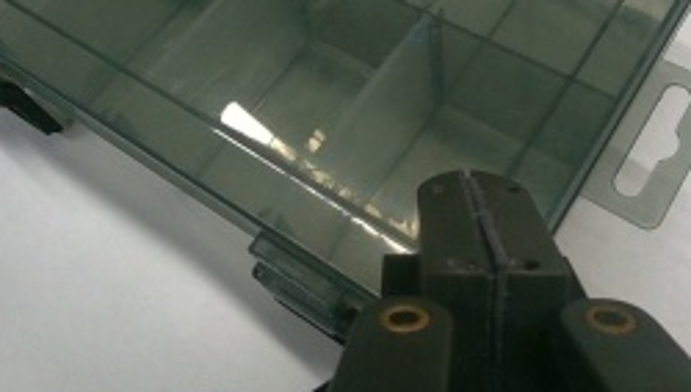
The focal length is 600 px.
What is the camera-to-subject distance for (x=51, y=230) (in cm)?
18.4

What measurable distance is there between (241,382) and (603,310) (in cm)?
10.8

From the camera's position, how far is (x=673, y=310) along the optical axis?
14.5 centimetres

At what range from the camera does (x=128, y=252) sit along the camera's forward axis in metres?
0.177

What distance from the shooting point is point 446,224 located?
0.300ft

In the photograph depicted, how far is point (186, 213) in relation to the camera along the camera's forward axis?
0.179 meters

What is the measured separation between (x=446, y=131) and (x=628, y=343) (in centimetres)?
11.1

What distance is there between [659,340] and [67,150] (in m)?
0.180

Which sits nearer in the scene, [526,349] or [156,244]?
[526,349]

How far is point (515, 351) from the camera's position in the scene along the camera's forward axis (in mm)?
76

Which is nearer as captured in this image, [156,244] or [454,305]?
[454,305]

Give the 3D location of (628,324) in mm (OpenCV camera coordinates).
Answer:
(34, 15, 68)

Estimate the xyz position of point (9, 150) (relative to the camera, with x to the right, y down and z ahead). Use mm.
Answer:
(-104, -14, 198)

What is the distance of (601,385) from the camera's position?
0.059m

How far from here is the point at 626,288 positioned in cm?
14.9

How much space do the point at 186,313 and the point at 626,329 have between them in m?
0.125

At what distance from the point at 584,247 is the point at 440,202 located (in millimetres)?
74

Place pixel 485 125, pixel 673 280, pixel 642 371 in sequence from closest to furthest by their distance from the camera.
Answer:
1. pixel 642 371
2. pixel 673 280
3. pixel 485 125

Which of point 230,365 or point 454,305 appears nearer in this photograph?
point 454,305

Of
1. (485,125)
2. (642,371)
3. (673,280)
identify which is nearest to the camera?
(642,371)

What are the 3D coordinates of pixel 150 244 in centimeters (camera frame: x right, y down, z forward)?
(-5.4, 1.4, 17.7)

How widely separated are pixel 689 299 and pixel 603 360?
10.3 cm

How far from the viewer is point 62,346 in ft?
0.552
